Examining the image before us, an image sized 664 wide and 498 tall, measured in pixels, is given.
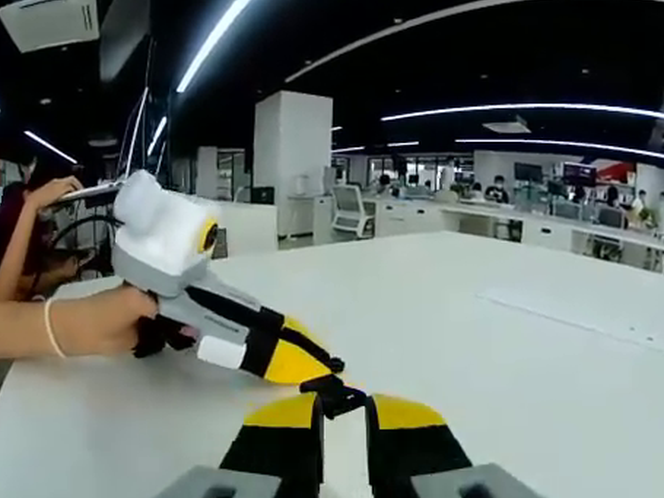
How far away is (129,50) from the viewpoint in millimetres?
568

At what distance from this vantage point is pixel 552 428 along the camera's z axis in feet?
0.469

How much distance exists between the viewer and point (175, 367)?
23.4 cm

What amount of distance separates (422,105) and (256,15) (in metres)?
3.422

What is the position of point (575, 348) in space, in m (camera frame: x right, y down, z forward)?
(0.258, 0.103, 0.237)

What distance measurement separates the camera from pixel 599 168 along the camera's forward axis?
11.023 feet

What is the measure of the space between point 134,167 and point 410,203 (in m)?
2.625

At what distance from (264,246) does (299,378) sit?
2070 millimetres

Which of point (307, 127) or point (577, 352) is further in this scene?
point (307, 127)

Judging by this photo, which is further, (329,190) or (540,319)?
(329,190)

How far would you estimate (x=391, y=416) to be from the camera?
0.294ft

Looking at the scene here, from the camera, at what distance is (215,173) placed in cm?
529.8

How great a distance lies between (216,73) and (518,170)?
217.83 inches

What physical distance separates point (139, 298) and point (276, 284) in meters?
0.291

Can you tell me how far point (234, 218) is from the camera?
208.8cm

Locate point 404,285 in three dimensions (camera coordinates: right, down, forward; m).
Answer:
(0.113, 0.056, 0.464)

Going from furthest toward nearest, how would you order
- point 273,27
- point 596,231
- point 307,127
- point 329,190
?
point 307,127, point 329,190, point 273,27, point 596,231

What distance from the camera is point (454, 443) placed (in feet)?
0.224

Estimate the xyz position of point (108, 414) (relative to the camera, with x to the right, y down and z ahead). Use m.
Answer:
(-0.169, 0.119, 0.158)

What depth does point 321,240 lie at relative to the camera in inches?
162.40

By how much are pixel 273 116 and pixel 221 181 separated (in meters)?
1.537

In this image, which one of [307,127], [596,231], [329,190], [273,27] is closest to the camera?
[596,231]

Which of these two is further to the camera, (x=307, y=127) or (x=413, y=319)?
(x=307, y=127)
